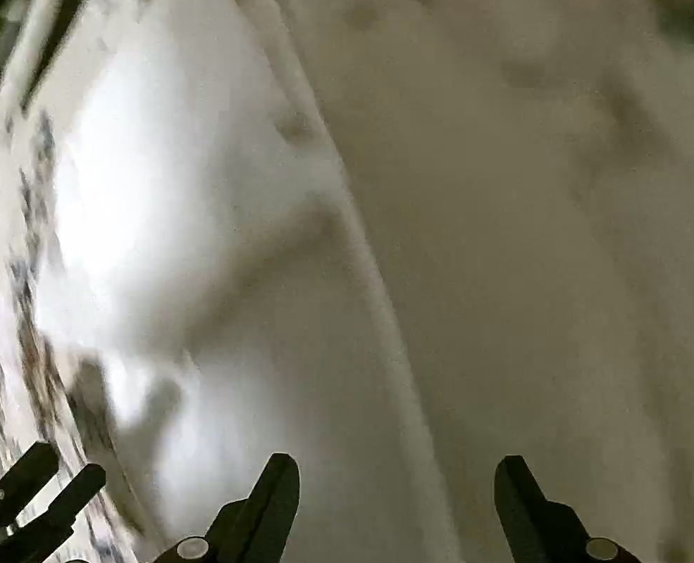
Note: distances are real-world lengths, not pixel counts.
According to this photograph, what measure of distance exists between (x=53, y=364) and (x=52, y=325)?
25 mm

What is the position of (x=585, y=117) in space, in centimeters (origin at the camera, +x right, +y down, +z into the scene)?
(6.1, -4.7, 9.7)

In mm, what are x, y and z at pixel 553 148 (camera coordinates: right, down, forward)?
(53, -37, 101)

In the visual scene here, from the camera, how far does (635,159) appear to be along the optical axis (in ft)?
0.295

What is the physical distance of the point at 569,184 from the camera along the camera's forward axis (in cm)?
9.9

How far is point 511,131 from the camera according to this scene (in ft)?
0.349

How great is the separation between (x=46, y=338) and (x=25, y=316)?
48mm

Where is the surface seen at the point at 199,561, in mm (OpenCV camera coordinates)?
(-29, 50, 64)

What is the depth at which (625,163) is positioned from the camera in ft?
0.300

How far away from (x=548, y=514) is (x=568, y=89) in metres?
0.108

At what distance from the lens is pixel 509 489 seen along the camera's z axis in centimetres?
8.5

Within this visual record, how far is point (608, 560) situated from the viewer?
0.055 metres

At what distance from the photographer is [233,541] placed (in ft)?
0.236

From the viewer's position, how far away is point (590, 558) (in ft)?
0.187

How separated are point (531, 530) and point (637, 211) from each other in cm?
8.1

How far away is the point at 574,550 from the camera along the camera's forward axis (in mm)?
60
